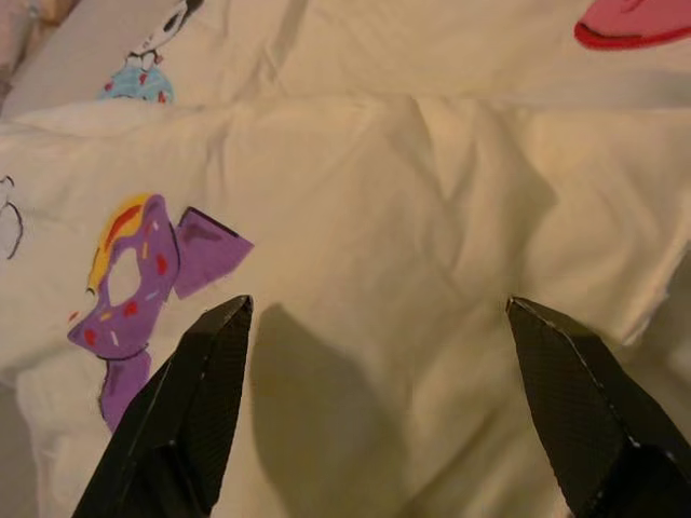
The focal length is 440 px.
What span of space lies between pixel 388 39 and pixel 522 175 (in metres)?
0.205

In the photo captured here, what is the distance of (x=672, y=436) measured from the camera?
0.226 ft

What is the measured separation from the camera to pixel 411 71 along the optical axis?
0.270 meters

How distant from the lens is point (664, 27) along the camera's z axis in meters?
0.194

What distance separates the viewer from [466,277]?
11.9 centimetres

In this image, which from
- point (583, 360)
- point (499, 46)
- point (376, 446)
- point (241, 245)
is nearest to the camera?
point (583, 360)

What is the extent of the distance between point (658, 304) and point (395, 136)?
0.089 metres

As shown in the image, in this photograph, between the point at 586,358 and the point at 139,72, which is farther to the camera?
the point at 139,72

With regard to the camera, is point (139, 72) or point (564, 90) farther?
point (139, 72)

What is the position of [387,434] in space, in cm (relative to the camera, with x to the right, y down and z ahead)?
(0.9, 4.3, 10.9)

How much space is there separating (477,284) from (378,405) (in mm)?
41

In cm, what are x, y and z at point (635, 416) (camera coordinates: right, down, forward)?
(4.5, 2.5, 7.1)

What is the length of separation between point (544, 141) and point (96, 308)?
20.0cm

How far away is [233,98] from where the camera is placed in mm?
354

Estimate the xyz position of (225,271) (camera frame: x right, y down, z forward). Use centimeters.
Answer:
(-4.6, 0.5, 16.2)

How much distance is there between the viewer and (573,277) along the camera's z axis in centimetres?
11.8

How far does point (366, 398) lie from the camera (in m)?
0.111

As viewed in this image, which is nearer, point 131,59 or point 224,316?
point 224,316

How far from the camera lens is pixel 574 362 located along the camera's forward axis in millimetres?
83

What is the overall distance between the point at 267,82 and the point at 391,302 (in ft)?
0.918

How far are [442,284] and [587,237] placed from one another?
0.145 feet

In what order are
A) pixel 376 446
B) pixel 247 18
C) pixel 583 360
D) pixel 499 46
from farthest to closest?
pixel 247 18 > pixel 499 46 > pixel 376 446 > pixel 583 360

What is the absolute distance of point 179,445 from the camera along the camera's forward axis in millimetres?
70
